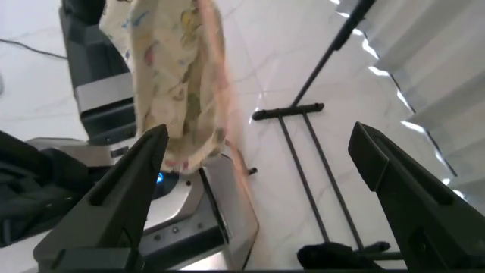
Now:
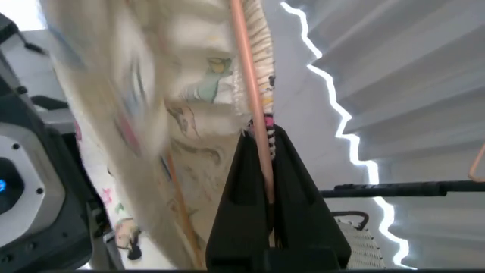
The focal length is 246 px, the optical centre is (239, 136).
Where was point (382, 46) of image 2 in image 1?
[475, 103]
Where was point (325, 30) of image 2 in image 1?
[403, 90]
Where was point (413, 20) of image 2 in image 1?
out of view
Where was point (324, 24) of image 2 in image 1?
[402, 85]
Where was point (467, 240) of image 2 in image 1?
out of view
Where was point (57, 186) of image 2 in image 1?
[199, 183]
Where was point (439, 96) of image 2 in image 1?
out of view
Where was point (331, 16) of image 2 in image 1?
[409, 77]
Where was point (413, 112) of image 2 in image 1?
out of view
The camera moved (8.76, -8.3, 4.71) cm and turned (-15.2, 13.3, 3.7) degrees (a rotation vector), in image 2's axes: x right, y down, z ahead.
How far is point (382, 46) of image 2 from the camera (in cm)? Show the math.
Same point in image 1: (475, 103)
Lens distortion: too large to triangulate
Depth by eye ≈ 113.8 cm
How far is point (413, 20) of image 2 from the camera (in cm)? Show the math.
Same point in image 1: out of view, so can't triangulate
Depth by eye ≈ 98.1 cm
